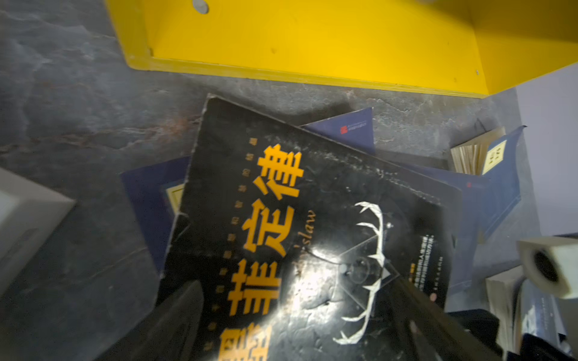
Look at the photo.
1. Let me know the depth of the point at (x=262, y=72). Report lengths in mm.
Approx. 149 millimeters
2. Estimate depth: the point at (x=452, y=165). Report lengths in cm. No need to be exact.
Approx. 28 centimeters
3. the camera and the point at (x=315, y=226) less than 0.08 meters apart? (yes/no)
No
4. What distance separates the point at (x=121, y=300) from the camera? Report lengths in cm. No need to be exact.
Approx. 10 centimeters
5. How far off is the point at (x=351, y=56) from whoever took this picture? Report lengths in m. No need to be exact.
Approx. 0.19 meters
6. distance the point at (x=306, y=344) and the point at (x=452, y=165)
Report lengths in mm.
Approx. 292 millimeters
